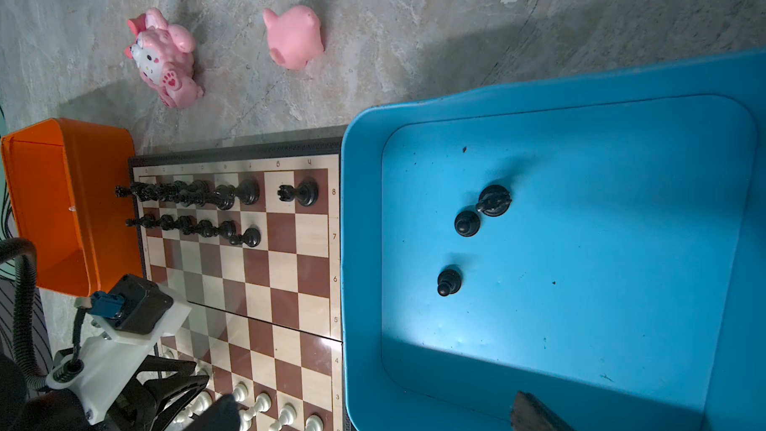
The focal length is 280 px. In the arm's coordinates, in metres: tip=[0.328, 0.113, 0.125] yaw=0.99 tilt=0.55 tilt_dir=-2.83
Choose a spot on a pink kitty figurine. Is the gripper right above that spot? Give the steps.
Pink kitty figurine: at (163, 49)
Going straight down, the gripper lands at: (443, 304)
Offset right in the image ≈ -0.231 m
Offset up in the image ≈ 0.187 m
Image right, in the arm's axes = (cos(yaw), sin(yaw)) = (cos(0.99), sin(0.99)) = (0.549, 0.836)
Image up, in the arm's axes = (-sin(yaw), cos(yaw)) = (-0.836, 0.549)
Move = offset right × image right + offset up × image up = -0.231 × (0.549, 0.836) + 0.187 × (-0.836, 0.549) = (-0.283, -0.090) m
New position = tip + move = (0.328, 0.113) + (-0.283, -0.090) = (0.045, 0.023) m
Distance to move = √((-0.283)² + (-0.090)²) = 0.297 m
Lined up (within 0.02 m)? 0.297 ≥ 0.02, so no
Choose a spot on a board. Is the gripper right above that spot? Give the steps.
Board: at (260, 331)
Going straight down, the gripper lands at: (443, 304)
Offset right in the image ≈ -0.164 m
Offset up in the image ≈ -0.043 m
Image right, in the arm's axes = (cos(yaw), sin(yaw)) = (cos(0.99), sin(0.99)) = (0.549, 0.836)
Image up, in the arm's axes = (-sin(yaw), cos(yaw)) = (-0.836, 0.549)
Move = offset right × image right + offset up × image up = -0.164 × (0.549, 0.836) + (-0.043) × (-0.836, 0.549) = (-0.054, -0.161) m
New position = tip + move = (0.328, 0.113) + (-0.054, -0.161) = (0.274, -0.048) m
Distance to move = √((-0.054)² + (-0.161)²) = 0.170 m
Lined up (within 0.02 m)? 0.170 ≥ 0.02, so no
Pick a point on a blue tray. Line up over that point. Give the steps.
Blue tray: at (605, 308)
Going straight down, the gripper lands at: (443, 304)
Offset right in the image ≈ 0.089 m
Offset up in the image ≈ 0.010 m
Image right, in the arm's axes = (cos(yaw), sin(yaw)) = (cos(0.99), sin(0.99)) = (0.549, 0.836)
Image up, in the arm's axes = (-sin(yaw), cos(yaw)) = (-0.836, 0.549)
Move = offset right × image right + offset up × image up = 0.089 × (0.549, 0.836) + 0.010 × (-0.836, 0.549) = (0.041, 0.080) m
New position = tip + move = (0.328, 0.113) + (0.041, 0.080) = (0.369, 0.193) m
Distance to move = √(0.041² + 0.080²) = 0.090 m
Lined up before the move (within 0.02 m)? 0.090 ≥ 0.02, so no
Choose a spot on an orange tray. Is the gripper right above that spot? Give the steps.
Orange tray: at (73, 181)
Going straight down, the gripper lands at: (443, 304)
Offset right in the image ≈ -0.368 m
Offset up in the image ≈ 0.090 m
Image right, in the arm's axes = (cos(yaw), sin(yaw)) = (cos(0.99), sin(0.99)) = (0.549, 0.836)
Image up, in the arm's axes = (-sin(yaw), cos(yaw)) = (-0.836, 0.549)
Move = offset right × image right + offset up × image up = -0.368 × (0.549, 0.836) + 0.090 × (-0.836, 0.549) = (-0.277, -0.258) m
New position = tip + move = (0.328, 0.113) + (-0.277, -0.258) = (0.051, -0.145) m
Distance to move = √((-0.277)² + (-0.258)²) = 0.379 m
Lined up (within 0.02 m)? 0.379 ≥ 0.02, so no
